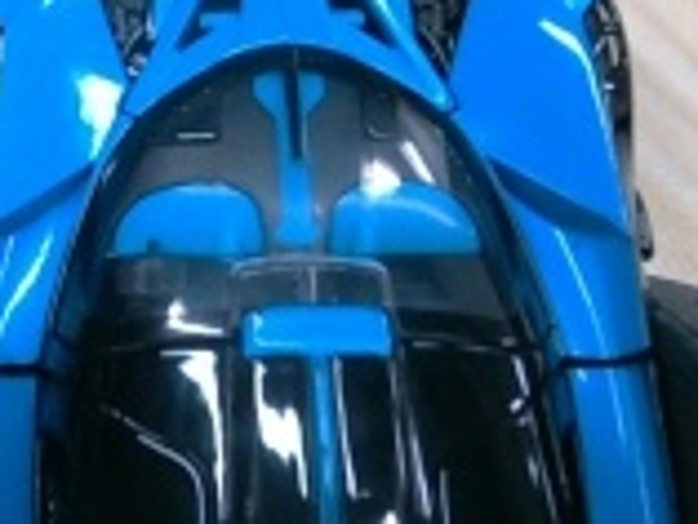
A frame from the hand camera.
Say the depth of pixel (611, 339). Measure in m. about 0.08m
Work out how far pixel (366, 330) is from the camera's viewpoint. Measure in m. about 0.07m
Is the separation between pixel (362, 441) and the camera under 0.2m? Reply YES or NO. YES
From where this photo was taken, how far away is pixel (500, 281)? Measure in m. about 0.08m
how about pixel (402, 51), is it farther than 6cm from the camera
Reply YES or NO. YES
